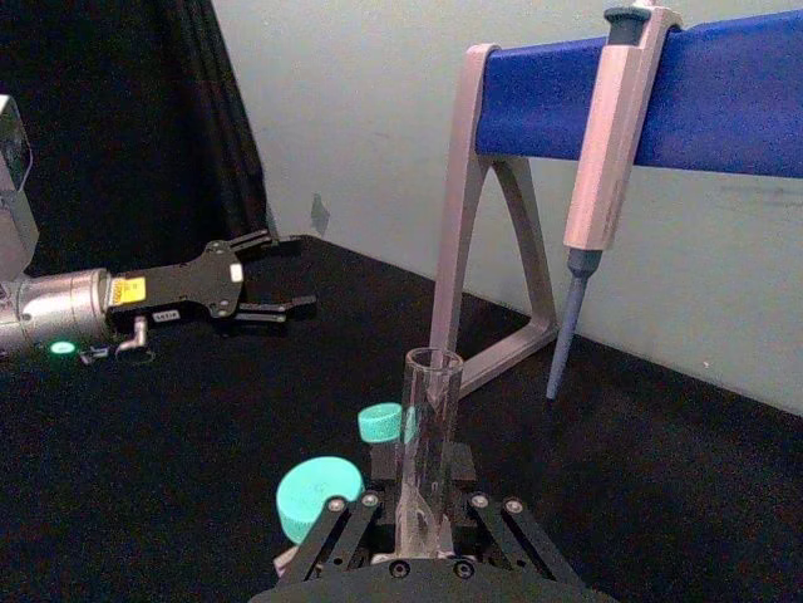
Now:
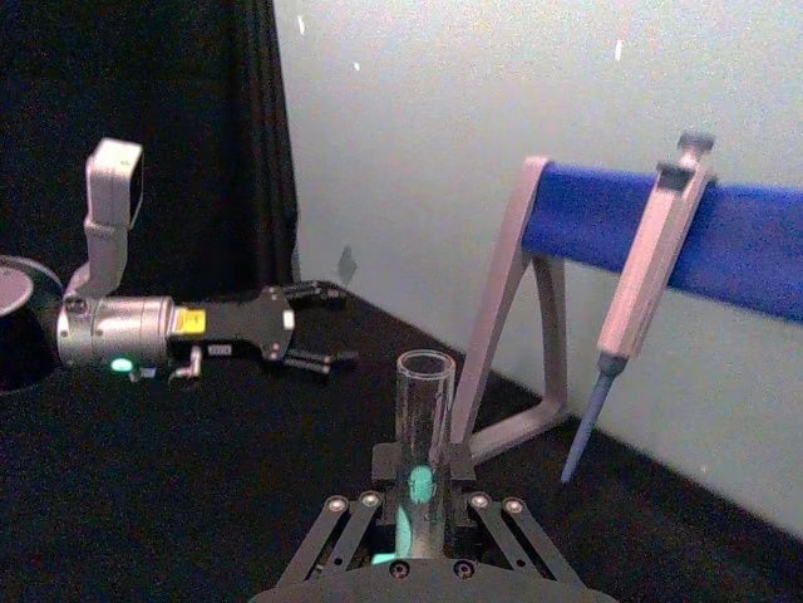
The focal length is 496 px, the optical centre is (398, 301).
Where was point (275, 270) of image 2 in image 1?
[247, 229]
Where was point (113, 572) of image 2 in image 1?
[90, 560]
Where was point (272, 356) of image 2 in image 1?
[221, 313]
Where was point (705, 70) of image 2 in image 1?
out of view
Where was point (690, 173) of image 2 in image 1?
[645, 17]
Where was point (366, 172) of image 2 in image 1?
[320, 109]
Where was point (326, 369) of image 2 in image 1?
[282, 318]
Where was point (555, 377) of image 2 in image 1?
[540, 292]
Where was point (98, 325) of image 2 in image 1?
[24, 309]
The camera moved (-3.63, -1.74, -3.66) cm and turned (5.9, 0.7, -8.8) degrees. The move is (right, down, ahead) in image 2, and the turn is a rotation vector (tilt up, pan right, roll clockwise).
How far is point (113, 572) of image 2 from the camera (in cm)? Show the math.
In image 1: (90, 560)
Lens distortion: small
Without the rotation = (90, 560) rotated by (-5.9, -0.7, 8.8) degrees = (21, 576)
Shift in x = 21 - 113 = -92 px
Pixels from centre = 21 - 398 = -377 px
Depth = (focal length × move right - pixels from centre × move ahead) / shift = (496 × (-3.63) - (-377) × (-3.66)) / (-92) = (-1800.48 - 1379.82) / (-92) = -3180.3 / (-92) = 34.6 cm
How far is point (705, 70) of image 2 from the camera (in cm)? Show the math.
In image 1: out of view, so can't triangulate
Depth ≈ 38.1 cm
